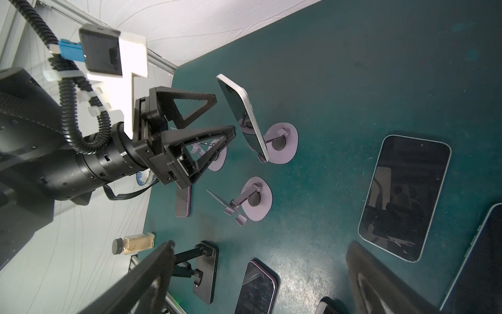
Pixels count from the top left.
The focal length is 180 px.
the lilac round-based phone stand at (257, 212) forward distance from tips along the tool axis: 22 cm
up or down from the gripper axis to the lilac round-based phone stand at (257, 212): down
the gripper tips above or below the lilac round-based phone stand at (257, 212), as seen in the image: below
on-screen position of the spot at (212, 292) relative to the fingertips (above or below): below
